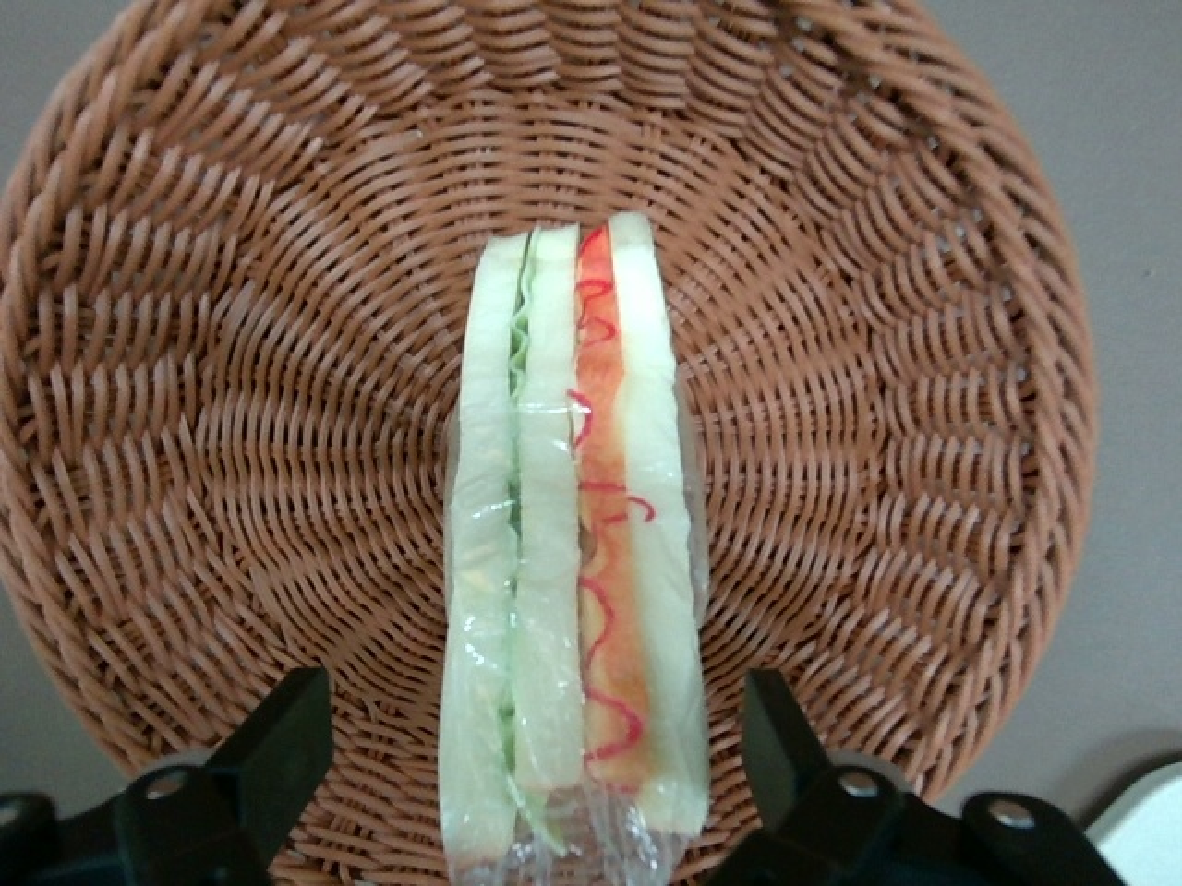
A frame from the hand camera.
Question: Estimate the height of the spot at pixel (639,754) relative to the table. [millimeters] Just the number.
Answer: 123

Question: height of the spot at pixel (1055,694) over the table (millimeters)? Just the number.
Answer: 0

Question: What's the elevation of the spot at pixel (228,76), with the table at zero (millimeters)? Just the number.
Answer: 42

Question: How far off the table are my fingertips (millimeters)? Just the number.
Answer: 87

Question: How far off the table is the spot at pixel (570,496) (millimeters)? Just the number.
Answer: 100

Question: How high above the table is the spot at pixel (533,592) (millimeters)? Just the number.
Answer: 111

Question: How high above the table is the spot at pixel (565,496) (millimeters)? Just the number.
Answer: 100

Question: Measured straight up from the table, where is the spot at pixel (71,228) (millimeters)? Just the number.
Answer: 49

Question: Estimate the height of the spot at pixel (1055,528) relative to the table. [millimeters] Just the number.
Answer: 58

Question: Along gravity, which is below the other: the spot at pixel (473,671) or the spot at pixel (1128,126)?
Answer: spot at pixel (1128,126)

